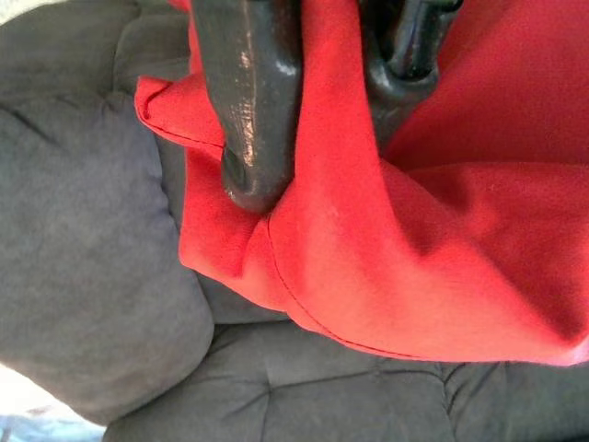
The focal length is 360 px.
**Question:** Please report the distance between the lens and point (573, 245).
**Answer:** about 3.1 inches

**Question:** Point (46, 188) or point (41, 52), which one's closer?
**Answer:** point (46, 188)

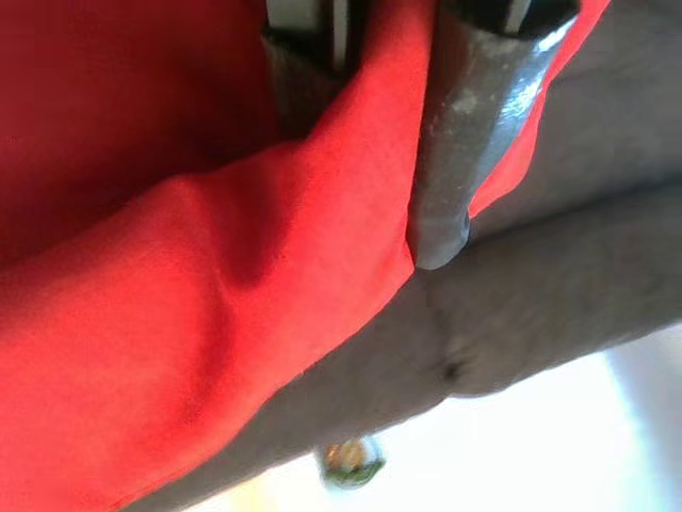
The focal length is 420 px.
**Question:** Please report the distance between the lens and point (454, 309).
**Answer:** about 23.3 inches

